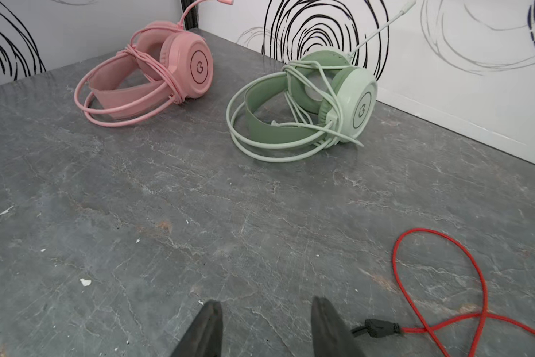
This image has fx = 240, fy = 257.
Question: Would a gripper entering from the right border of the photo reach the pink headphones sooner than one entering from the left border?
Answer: no

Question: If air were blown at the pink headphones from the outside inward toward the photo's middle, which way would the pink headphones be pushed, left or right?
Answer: right

